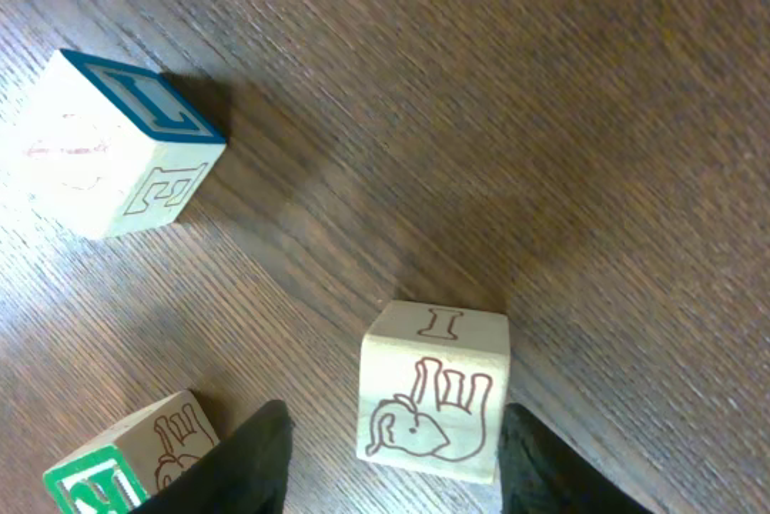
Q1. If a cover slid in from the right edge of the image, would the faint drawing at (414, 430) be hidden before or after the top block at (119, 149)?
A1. Before.

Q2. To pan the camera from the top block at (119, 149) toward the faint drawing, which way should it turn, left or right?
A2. Right.

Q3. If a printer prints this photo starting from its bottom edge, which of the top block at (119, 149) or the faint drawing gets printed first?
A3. The faint drawing.

